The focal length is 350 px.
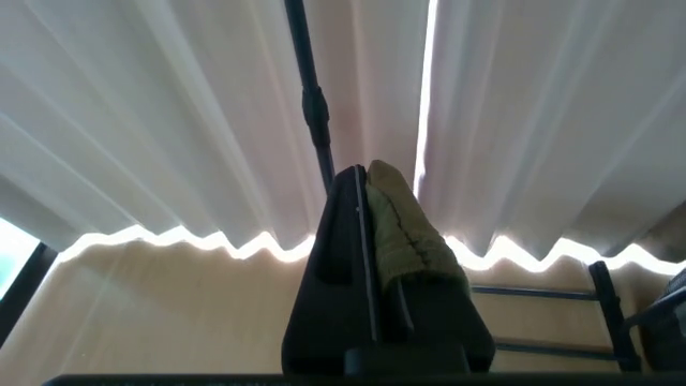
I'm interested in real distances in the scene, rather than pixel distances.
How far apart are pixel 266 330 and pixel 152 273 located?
502 mm

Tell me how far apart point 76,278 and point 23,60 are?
3.097 feet

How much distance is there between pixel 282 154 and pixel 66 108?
488 mm

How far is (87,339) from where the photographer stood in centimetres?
119.1

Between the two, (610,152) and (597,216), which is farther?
(597,216)

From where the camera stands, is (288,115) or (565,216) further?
(565,216)

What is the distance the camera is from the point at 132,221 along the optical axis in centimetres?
125.4

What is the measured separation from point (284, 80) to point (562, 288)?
1.00 m

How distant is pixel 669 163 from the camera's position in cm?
74.0

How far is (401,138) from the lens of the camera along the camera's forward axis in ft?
2.41

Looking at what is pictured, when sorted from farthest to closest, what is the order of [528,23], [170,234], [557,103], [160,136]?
1. [170,234]
2. [160,136]
3. [557,103]
4. [528,23]

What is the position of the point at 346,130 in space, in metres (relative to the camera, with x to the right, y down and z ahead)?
(0.018, -0.132, 0.776)

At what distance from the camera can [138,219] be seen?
47.09 inches

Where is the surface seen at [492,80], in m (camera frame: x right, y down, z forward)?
(0.274, -0.195, 0.628)

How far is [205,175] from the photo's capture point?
3.121 feet

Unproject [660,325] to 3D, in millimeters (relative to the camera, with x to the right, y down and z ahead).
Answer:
(796, 336, 863)

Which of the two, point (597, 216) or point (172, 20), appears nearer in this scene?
point (172, 20)

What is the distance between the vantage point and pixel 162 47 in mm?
637

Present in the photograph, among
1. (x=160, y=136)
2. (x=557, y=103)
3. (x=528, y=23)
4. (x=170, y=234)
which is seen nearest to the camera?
(x=528, y=23)

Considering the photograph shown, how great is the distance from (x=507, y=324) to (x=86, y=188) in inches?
53.21

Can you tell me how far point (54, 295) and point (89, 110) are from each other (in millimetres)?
920

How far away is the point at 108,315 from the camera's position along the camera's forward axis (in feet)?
4.03

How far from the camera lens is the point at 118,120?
79.4cm
